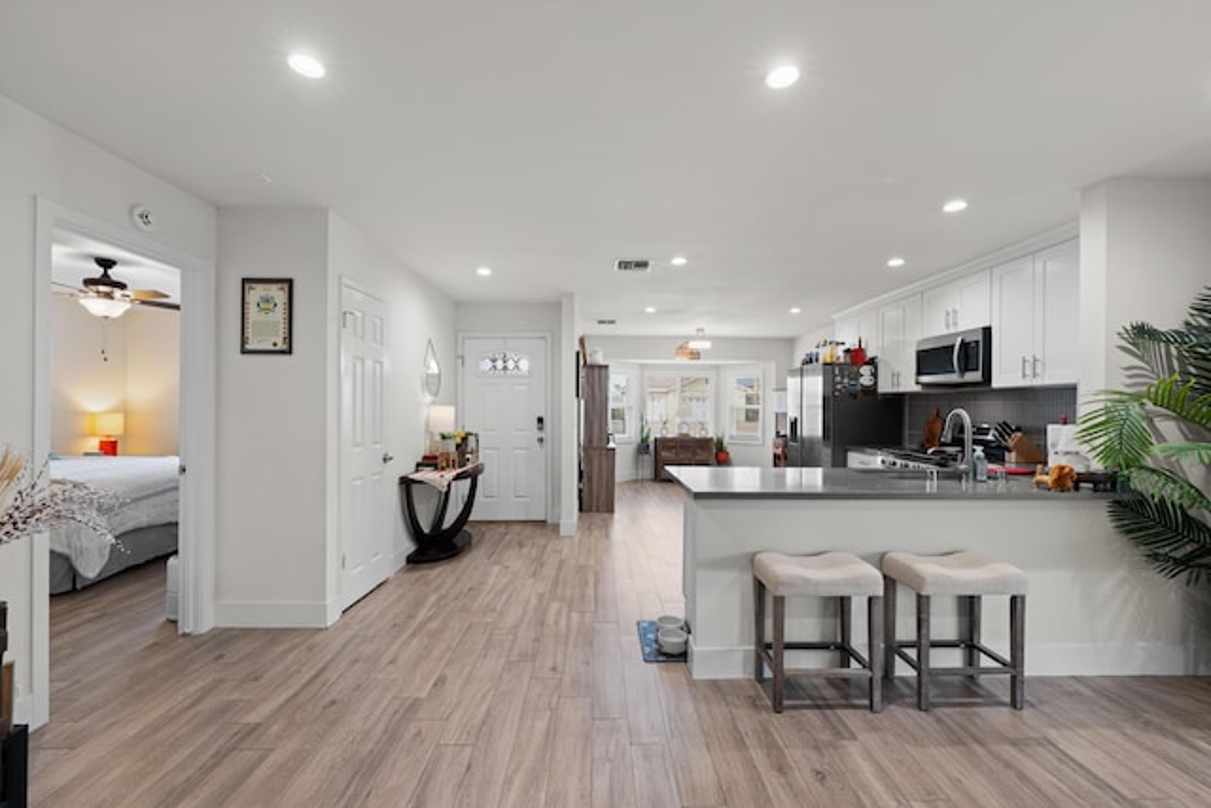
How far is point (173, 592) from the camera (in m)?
3.463
